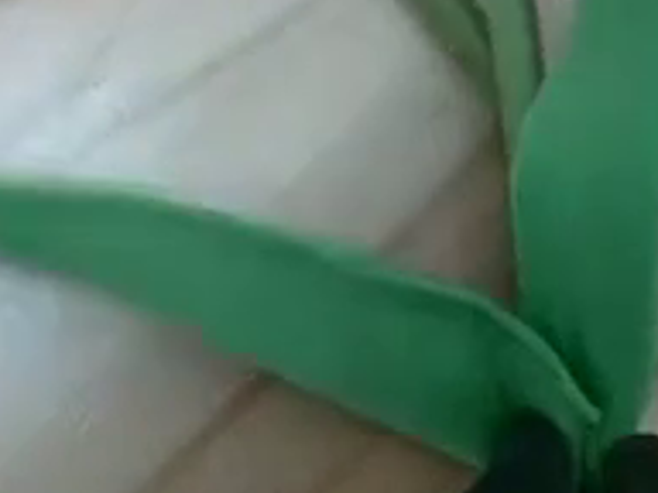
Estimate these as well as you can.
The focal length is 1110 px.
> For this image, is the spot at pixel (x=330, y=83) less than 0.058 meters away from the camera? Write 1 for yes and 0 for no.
0
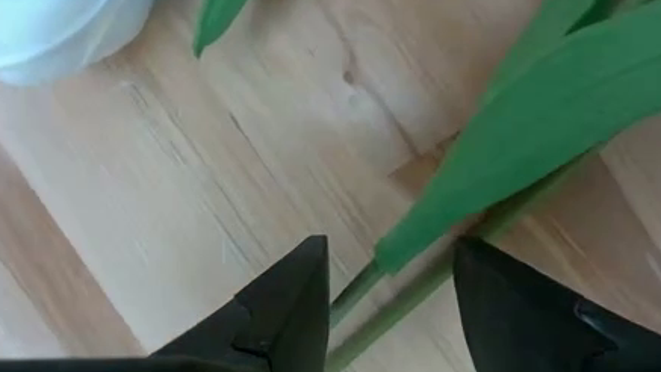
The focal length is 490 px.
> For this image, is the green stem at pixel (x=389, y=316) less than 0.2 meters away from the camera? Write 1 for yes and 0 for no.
1
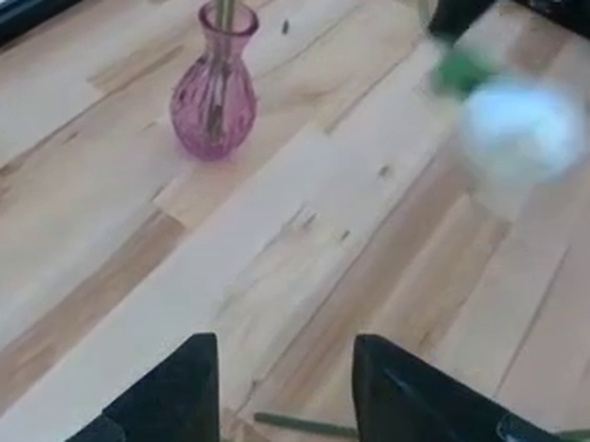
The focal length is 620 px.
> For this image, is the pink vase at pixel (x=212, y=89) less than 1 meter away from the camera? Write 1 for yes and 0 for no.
1
